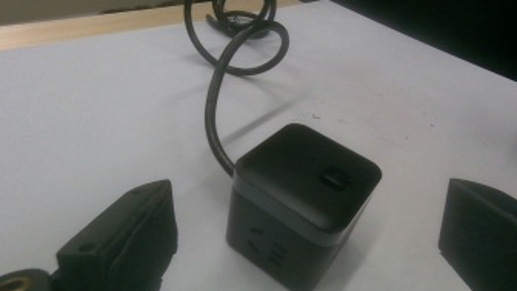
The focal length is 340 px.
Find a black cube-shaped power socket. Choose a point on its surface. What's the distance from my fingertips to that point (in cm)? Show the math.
Where the fingertips would meet: pixel (304, 197), depth ≈ 11.4 cm
Black cube-shaped power socket: pixel (303, 199), depth ≈ 14.7 cm
Forward = object depth - fingertip depth = 14.7 - 11.4 = 3.3 cm
Right of the fingertips ≈ 0.3 cm
Down from the fingertips ≈ 0.3 cm
Distance = sqrt(forward^2 + right^2 + down^2) = sqrt(3.3^2 + 0.3^2 + 0.3^2) = 3.3 cm
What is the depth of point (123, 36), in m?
0.350
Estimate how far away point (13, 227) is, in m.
0.174
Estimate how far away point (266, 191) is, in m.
0.148
